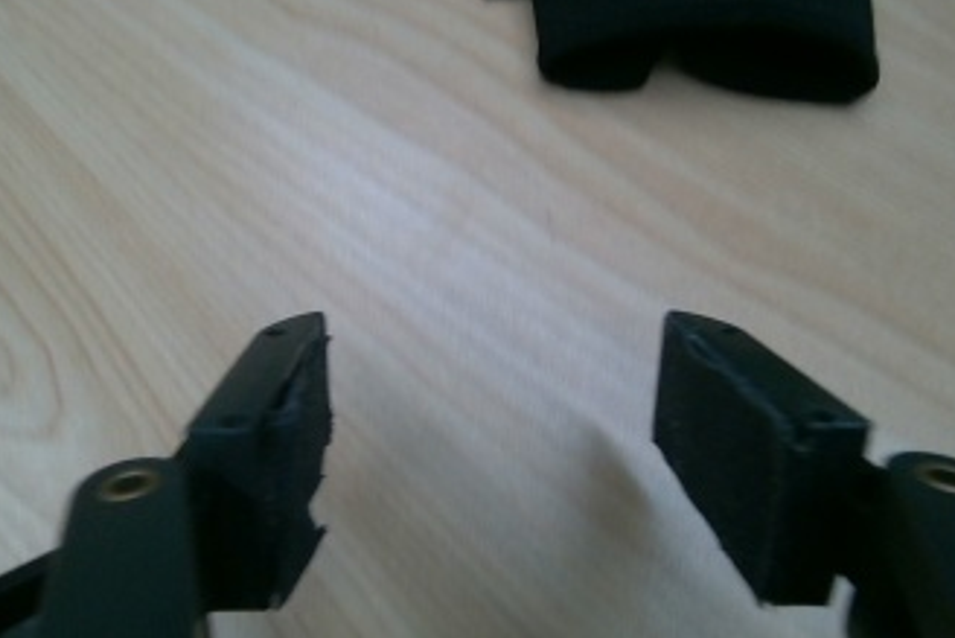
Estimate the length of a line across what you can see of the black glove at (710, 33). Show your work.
Physical span ~ 8.2 cm
Opposite edges: (537, 33), (874, 33)
Span in the image = 874 - 537 = 337 px
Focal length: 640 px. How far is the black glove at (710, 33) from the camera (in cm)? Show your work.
Distance from the camera = focal length * physical span / span in the image = 640 * 8.2 / 337 = 15.6 cm
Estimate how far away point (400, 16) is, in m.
0.177
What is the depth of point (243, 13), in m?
0.177
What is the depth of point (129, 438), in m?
0.118
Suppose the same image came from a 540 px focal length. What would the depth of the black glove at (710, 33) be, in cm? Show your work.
Distance from the camera = focal length * physical span / span in the image = 540 * 8.2 / 337 = 13.1 cm
